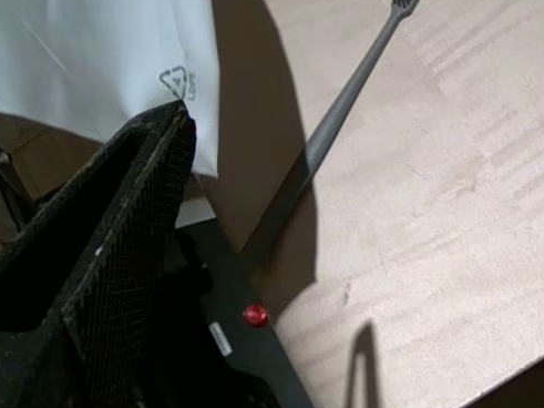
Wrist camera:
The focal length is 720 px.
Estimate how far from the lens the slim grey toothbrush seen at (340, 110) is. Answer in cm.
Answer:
Roughly 35.9 centimetres from the viewpoint.
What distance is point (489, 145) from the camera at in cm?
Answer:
It's roughly 33.6 centimetres from the lens.
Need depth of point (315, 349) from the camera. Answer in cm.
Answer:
It's roughly 34.1 centimetres from the lens.
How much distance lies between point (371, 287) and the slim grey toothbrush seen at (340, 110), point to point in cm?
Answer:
Just about 9.0 centimetres.
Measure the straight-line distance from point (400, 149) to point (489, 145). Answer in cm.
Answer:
About 4.3 centimetres apart.
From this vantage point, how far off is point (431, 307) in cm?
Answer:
I'd say 32.7 centimetres.
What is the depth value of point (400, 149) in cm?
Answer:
Estimated at 34.8 centimetres.
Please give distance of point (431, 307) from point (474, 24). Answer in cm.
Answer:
That's roughly 14.5 centimetres.
